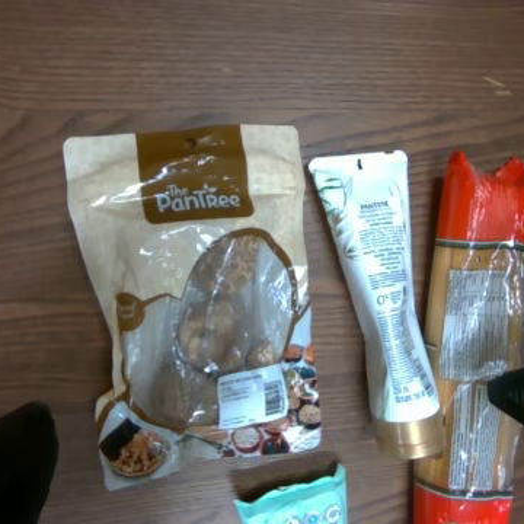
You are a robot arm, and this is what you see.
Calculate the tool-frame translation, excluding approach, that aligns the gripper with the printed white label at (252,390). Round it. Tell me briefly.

Shift 3 cm left and 14 cm down.

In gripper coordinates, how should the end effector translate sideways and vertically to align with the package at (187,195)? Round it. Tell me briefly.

Move 7 cm left and 2 cm down.

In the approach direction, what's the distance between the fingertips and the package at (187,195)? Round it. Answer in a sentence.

The package at (187,195) lies ahead of the gripper tips, along the gripper axis, by 22 cm.

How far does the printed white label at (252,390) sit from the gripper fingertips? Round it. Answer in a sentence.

The printed white label at (252,390) sits 23 cm from the gripper's fingertips.

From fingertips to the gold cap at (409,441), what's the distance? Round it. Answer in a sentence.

The Euclidean distance from the gripper fingertips to the gold cap at (409,441) is 24 cm.

